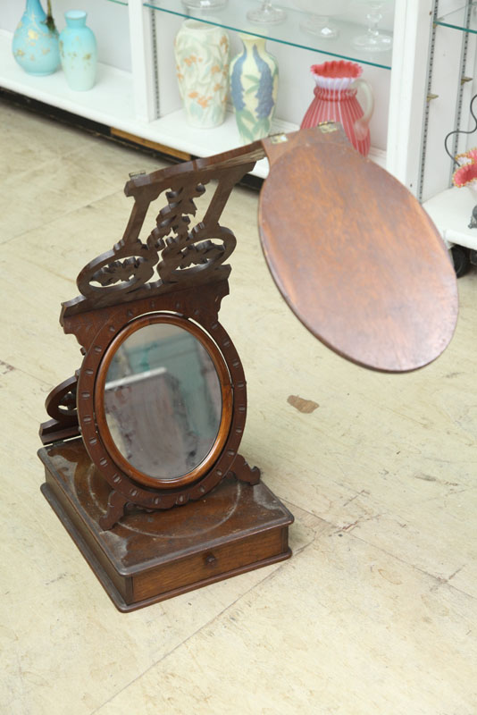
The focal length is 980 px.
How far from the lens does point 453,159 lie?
261 cm

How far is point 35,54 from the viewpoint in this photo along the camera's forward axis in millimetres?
3369

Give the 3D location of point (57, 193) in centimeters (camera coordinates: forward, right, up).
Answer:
(301, -56, 50)

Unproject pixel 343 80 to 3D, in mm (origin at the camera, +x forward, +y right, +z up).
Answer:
(2562, 274, 722)

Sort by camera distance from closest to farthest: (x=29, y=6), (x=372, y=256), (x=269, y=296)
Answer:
(x=372, y=256) < (x=269, y=296) < (x=29, y=6)

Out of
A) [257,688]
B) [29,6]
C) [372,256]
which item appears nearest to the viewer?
[372,256]

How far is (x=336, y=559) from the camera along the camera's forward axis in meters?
1.71

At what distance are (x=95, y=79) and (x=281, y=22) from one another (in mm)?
860

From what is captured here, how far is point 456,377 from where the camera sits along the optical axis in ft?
7.15

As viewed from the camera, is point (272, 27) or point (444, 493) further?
point (272, 27)

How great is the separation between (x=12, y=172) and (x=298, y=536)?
6.06 feet

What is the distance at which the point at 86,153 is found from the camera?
10.7ft

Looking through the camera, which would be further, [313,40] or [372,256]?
[313,40]

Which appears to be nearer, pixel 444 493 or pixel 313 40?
pixel 444 493

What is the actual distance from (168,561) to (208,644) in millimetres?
145

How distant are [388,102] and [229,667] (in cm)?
181

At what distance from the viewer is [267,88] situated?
2.80m

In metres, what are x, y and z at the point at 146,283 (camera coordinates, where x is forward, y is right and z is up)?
(1.56, -0.15, 0.12)

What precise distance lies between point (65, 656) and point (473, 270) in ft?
5.09

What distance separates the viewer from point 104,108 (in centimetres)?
318

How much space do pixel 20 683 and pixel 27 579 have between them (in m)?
0.22

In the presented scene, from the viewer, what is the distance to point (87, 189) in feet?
9.94

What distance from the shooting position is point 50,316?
94.8 inches
